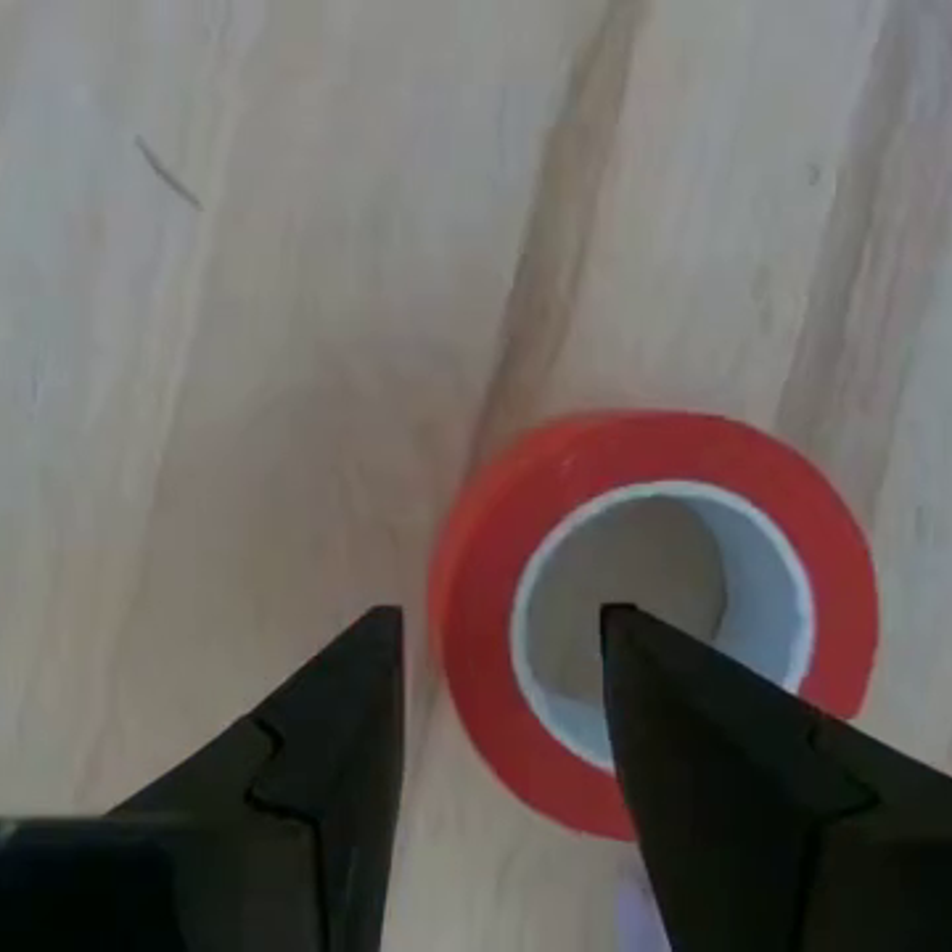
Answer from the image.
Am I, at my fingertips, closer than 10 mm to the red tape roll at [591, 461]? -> no
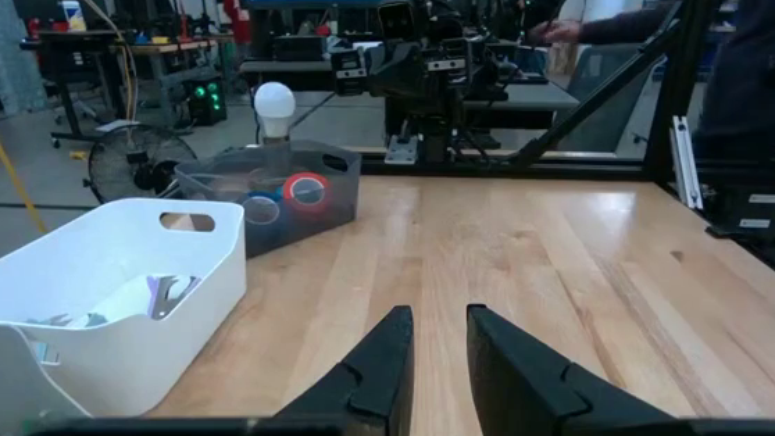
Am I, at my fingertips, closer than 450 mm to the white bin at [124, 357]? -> yes
